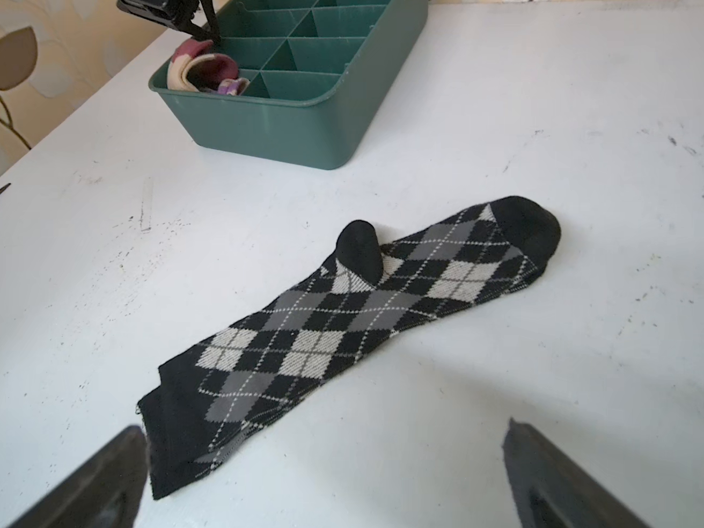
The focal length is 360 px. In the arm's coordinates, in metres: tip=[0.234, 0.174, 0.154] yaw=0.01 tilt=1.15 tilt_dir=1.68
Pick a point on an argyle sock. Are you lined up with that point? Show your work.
Argyle sock: at (377, 291)
Spot straight below the gripper: (384, 499)
Offset right in the picture ~ 0.010 m
Offset up in the picture ~ 0.118 m
Picture right, in the arm's axes = (cos(yaw), sin(yaw)) = (cos(0.01), sin(0.01)) = (1.000, 0.010)
Picture up, in the arm's axes = (-sin(yaw), cos(yaw)) = (-0.010, 1.000)
Move = offset right * picture right + offset up * picture up = 0.010 * (1.000, 0.010) + 0.118 * (-0.010, 1.000) = (0.009, 0.118) m
Goal = tip + move = (0.234, 0.174) + (0.009, 0.118) = (0.243, 0.292) m
Distance to move = sqrt(0.009**2 + 0.118**2) = 0.118 m
Lined up (within 0.02 m)? 0.118 >= 0.02, so no
